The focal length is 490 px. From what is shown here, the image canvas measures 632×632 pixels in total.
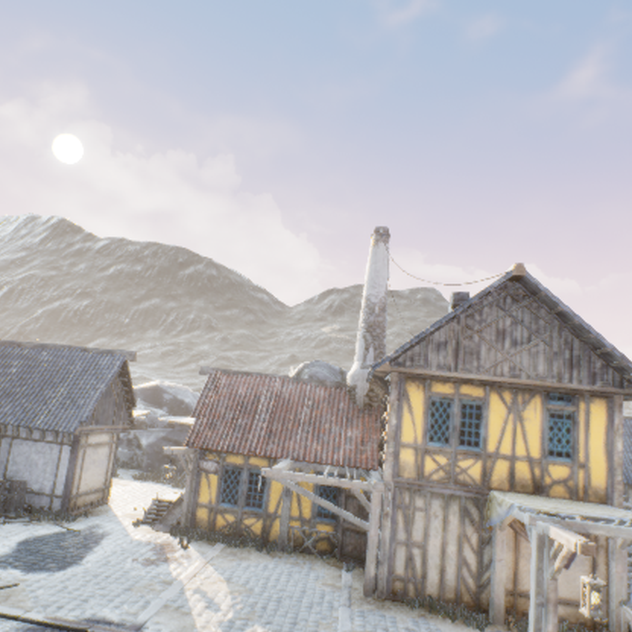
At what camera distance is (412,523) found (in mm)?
12858

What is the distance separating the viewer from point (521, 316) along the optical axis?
13.5 meters

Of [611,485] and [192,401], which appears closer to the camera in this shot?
[611,485]

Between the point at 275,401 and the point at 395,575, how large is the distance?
24.3ft

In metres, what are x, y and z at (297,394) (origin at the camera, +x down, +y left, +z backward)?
(3.09, 0.76, -18.44)

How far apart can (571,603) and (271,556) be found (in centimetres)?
817

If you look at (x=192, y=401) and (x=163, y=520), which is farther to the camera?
(x=192, y=401)

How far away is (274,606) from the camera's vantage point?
11.1 meters

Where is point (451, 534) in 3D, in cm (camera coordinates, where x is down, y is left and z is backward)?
(576, -352, -1273)

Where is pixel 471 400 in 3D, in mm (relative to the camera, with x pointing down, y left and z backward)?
(2361, -4182, -13365)

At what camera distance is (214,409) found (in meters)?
17.6

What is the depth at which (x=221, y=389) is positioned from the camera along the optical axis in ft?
60.4

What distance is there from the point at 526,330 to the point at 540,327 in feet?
1.18

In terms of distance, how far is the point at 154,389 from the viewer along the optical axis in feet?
133

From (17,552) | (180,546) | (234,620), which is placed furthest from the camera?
(180,546)

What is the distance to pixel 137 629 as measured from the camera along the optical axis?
29.9 feet

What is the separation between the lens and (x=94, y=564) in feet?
40.2

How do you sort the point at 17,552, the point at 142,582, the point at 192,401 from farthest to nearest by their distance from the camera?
the point at 192,401, the point at 17,552, the point at 142,582

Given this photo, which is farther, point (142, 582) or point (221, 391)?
point (221, 391)

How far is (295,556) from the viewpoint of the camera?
15180mm

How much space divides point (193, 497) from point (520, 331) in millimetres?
11665

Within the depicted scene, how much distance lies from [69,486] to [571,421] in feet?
52.7

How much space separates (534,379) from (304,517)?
27.6ft
